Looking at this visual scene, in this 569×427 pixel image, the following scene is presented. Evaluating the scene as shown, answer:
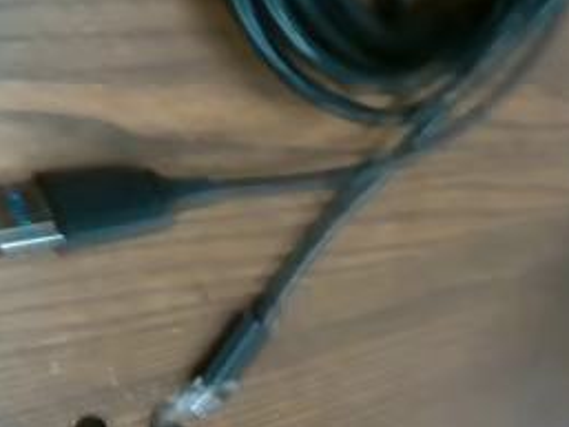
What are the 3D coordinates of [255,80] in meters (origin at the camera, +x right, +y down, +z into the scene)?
(-0.007, -0.030, 0.166)

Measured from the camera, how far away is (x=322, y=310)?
0.725ft

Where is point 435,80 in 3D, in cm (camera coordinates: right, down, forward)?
(3.6, -3.3, 19.1)

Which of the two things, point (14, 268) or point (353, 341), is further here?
point (353, 341)

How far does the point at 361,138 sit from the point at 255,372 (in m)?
0.072

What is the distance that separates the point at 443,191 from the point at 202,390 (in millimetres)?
105

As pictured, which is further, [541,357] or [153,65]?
[541,357]

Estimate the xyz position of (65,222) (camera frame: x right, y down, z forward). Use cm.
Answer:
(-4.1, 0.2, 13.0)

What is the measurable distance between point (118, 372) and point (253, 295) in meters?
0.044

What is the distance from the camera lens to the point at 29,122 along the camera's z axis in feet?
0.418

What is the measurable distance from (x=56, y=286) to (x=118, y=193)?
0.025 m

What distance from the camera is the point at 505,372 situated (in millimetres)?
343

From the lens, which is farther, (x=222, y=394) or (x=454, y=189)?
(x=454, y=189)

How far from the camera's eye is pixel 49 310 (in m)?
0.147

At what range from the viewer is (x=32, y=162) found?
0.430ft

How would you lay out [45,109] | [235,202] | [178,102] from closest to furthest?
[45,109] < [178,102] < [235,202]

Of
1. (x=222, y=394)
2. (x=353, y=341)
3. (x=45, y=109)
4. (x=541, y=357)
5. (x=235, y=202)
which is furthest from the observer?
(x=541, y=357)

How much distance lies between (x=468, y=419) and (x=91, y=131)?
9.81 inches

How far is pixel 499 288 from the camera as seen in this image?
30.4 centimetres

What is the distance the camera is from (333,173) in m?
0.200

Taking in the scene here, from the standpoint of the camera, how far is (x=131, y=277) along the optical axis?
160mm

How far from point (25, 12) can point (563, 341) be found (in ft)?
1.084

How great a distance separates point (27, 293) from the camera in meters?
0.141
